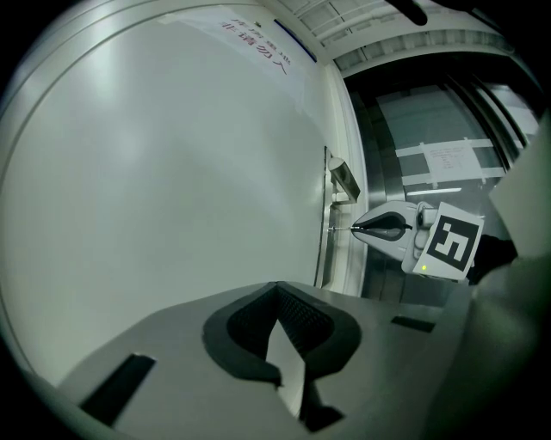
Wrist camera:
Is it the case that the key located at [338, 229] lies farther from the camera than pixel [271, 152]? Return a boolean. True
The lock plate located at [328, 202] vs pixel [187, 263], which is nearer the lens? Pixel [187, 263]
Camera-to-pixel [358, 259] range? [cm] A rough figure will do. About 30 cm
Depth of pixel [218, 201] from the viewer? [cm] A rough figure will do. About 12 cm
